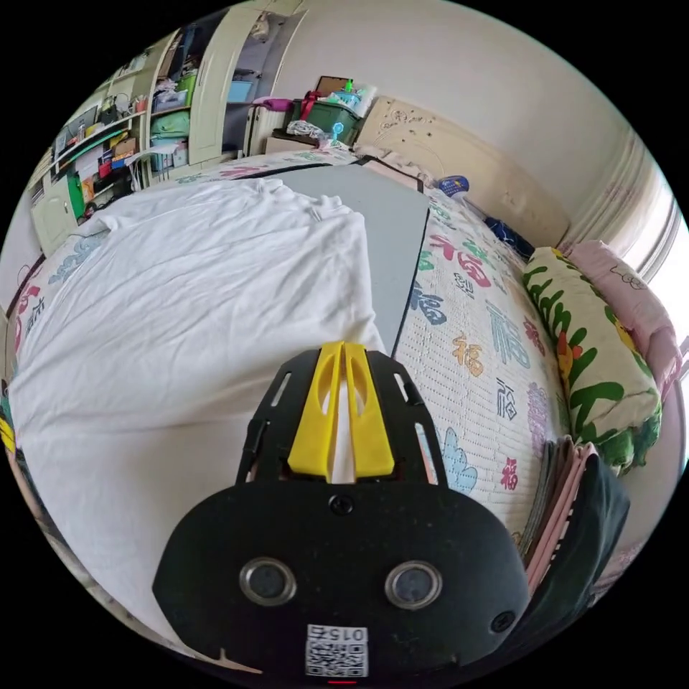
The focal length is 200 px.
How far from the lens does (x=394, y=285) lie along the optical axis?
38.9 centimetres

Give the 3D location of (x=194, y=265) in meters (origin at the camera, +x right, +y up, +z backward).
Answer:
(-0.234, 0.128, -0.249)

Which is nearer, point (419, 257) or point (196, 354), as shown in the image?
point (196, 354)

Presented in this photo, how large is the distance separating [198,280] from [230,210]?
28.4 cm

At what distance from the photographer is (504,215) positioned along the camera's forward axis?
1574 millimetres

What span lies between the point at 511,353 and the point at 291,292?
0.576 meters

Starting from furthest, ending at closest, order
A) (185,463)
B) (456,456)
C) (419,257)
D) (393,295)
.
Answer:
(419,257), (393,295), (456,456), (185,463)

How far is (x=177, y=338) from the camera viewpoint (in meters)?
0.186

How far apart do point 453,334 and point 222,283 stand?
0.435 meters

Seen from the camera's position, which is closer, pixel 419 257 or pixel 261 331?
pixel 261 331

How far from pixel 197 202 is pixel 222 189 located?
9.7cm

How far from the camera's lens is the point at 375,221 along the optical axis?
53.9 centimetres

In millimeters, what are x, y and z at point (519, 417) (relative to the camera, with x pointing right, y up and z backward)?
(406, -160, -345)

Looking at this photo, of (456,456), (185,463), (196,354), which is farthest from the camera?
(456,456)

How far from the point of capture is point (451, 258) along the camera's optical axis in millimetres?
594

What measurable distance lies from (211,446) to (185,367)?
87 mm

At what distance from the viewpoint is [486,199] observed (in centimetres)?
155.7

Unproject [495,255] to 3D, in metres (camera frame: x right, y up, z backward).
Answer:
(0.928, 0.568, -0.957)

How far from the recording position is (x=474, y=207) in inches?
65.57

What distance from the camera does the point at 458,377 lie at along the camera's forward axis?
1.116 ft

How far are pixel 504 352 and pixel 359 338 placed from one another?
0.447 metres

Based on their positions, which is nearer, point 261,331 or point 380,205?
point 261,331

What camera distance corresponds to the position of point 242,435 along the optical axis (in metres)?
0.172
